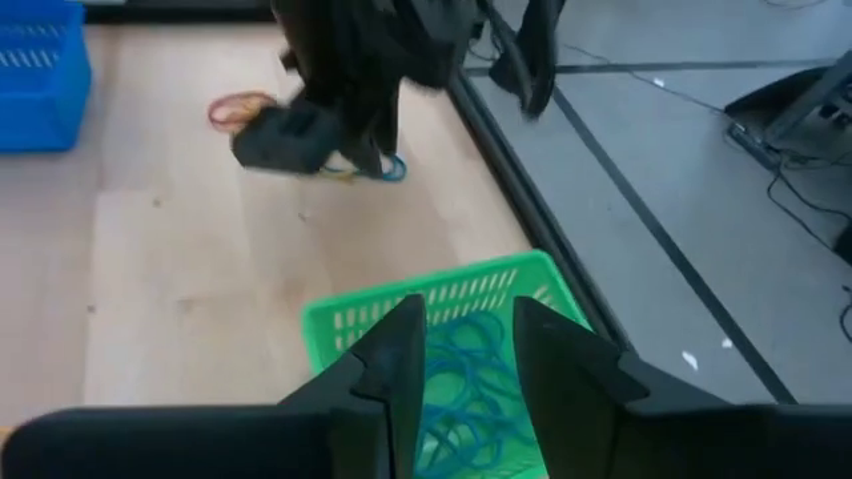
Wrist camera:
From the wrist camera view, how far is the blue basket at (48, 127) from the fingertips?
0.335 m
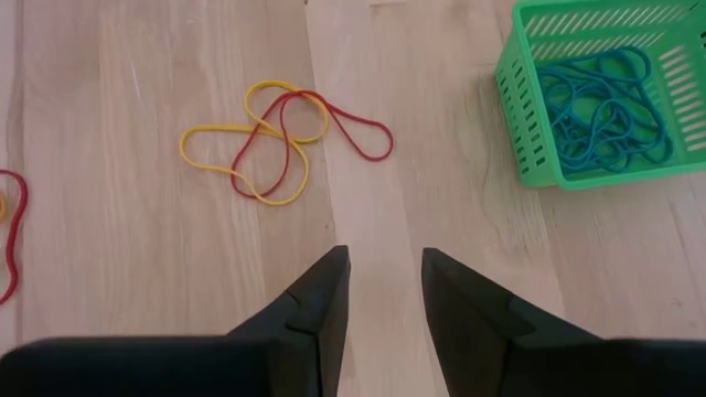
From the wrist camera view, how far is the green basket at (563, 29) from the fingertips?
0.212 m
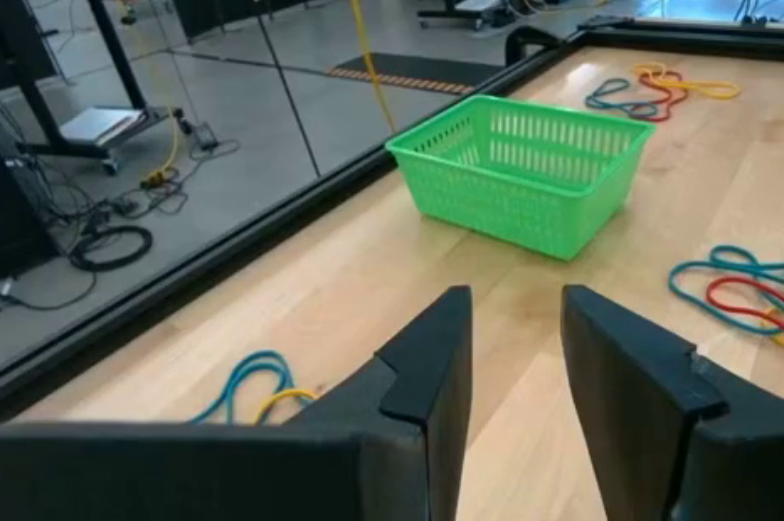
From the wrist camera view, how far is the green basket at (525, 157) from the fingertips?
0.334 m
